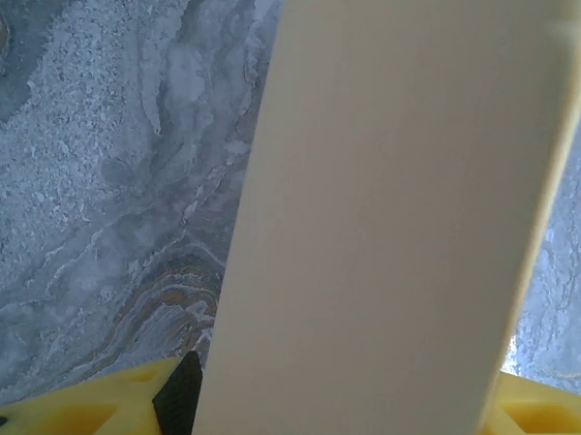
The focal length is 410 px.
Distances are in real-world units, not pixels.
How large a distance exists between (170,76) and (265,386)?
146 millimetres

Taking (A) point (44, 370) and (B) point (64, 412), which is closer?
(B) point (64, 412)

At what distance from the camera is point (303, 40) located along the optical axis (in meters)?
0.058

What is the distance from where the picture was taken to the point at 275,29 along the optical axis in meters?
0.171

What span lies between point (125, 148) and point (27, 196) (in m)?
0.046

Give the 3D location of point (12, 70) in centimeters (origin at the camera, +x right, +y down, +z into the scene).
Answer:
(-11.6, -6.1, 17.3)

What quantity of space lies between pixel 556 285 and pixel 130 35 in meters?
0.207

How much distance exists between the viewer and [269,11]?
0.171m

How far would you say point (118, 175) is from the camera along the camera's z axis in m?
0.171

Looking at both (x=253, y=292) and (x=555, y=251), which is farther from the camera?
(x=555, y=251)

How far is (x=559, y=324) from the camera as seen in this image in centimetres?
16.4

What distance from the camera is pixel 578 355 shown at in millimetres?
163

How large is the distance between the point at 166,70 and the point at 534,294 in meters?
0.180

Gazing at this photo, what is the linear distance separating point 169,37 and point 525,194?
16.2 centimetres

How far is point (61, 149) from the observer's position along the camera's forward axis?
0.172 m

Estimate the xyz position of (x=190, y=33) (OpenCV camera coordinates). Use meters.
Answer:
(-0.041, -0.077, 0.171)

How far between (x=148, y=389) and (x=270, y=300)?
0.033m

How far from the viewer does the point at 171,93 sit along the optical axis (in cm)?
17.1

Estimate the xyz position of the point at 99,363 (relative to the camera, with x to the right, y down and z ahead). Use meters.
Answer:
(-0.079, 0.061, 0.169)

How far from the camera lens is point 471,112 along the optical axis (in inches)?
2.03

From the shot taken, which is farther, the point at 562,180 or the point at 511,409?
the point at 562,180
